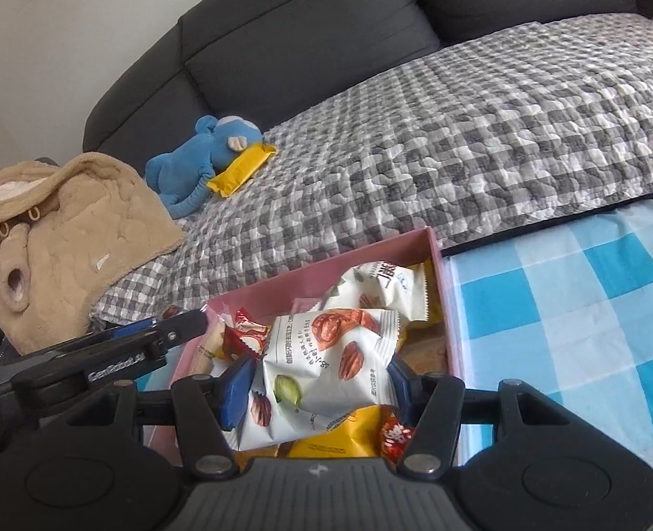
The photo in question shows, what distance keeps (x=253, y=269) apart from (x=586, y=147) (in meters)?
0.37

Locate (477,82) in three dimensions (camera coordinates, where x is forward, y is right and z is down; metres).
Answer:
(0.374, 0.191, -0.231)

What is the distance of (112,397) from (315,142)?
52.6 centimetres

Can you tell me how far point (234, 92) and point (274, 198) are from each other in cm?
49.5

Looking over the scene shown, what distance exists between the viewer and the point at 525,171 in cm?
26.5

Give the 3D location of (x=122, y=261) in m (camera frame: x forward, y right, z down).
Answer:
(0.557, -0.363, -0.010)

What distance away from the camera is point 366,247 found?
302 mm

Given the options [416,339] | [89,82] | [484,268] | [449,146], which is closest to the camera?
[416,339]

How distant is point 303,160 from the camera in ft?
1.59

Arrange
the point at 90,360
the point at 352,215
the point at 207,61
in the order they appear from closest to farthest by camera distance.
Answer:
the point at 90,360 < the point at 352,215 < the point at 207,61

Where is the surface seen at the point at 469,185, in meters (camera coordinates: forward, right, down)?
(0.287, 0.125, -0.071)

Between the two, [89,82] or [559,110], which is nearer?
[559,110]

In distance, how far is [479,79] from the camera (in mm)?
383

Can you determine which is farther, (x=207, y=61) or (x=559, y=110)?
(x=207, y=61)

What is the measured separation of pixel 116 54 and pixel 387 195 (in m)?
1.19

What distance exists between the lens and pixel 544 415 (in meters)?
0.07

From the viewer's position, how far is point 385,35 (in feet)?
2.08

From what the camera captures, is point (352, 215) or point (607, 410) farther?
point (352, 215)

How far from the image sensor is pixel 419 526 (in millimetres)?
40

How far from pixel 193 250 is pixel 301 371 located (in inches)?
16.01

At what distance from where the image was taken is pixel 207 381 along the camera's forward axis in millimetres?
100

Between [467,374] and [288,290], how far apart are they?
185 mm

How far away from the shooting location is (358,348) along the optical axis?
120mm
